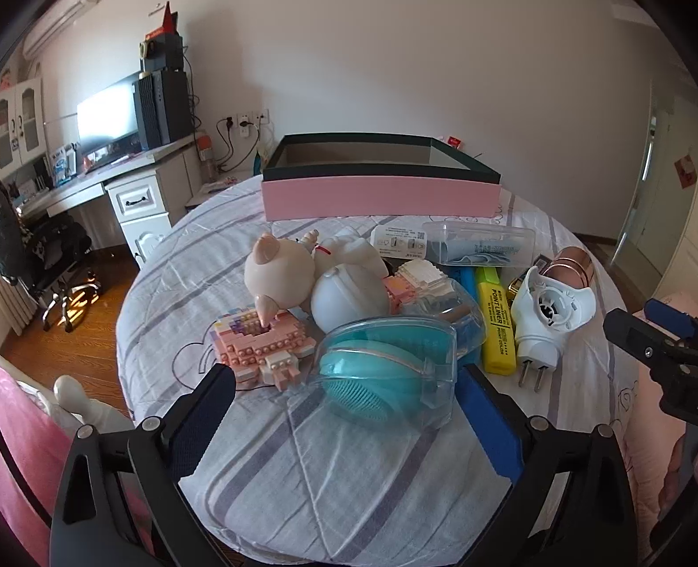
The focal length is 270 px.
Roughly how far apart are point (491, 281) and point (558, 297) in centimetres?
5.8

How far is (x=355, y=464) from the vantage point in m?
0.103

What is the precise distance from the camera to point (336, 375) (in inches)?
4.32

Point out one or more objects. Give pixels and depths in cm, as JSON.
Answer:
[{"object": "pink box", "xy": [380, 199], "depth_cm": 28.8}, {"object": "pink brick model", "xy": [261, 342], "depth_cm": 13.0}, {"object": "striped bedsheet", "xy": [349, 462], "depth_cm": 10.4}, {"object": "yellow highlighter", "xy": [497, 325], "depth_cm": 15.7}]

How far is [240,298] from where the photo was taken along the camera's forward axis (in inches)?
7.32

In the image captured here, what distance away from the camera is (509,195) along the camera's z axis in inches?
15.48

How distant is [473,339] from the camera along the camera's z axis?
0.452 feet

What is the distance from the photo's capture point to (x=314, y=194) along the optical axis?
0.908 ft

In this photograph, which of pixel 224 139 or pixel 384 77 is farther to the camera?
pixel 224 139

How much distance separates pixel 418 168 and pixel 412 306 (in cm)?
18.2

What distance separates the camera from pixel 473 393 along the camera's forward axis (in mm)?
91

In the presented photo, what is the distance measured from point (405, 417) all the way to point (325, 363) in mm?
43

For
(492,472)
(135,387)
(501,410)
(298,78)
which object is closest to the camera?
(501,410)

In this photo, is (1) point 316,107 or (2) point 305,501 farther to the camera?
(1) point 316,107

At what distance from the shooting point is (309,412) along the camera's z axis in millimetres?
123

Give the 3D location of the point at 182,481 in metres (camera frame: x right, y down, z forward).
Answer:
(-0.080, 0.096, 0.087)

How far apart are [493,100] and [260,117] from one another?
53.44 inches

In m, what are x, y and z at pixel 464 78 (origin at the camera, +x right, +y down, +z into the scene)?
(0.662, -1.168, 1.118)
